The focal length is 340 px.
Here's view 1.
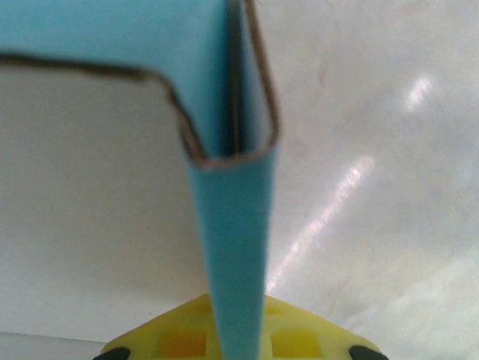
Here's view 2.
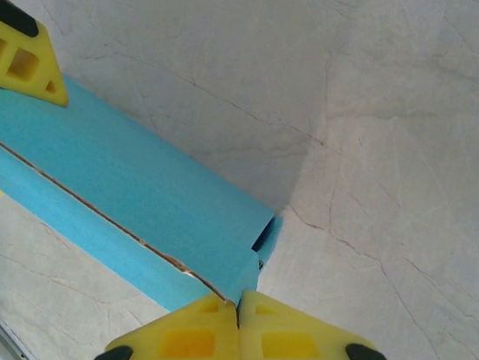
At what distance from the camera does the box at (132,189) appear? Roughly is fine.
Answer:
Around 11 cm.
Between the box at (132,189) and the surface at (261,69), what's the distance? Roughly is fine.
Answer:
Around 15 cm.
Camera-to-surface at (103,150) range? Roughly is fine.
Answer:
Around 12 cm.
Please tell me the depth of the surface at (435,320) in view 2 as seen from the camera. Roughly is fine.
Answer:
Around 21 cm.
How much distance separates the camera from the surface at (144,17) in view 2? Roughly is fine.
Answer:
Around 24 cm.
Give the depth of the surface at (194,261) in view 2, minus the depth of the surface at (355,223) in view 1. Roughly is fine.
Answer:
-10 cm.
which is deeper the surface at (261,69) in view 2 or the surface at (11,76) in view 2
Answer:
The surface at (261,69) in view 2.
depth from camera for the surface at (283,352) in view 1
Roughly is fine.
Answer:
Around 7 cm.
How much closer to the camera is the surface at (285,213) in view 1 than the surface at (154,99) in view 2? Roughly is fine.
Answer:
5 cm.
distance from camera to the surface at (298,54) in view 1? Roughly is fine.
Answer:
Around 16 cm.
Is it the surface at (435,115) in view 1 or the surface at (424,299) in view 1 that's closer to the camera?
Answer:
The surface at (435,115) in view 1.
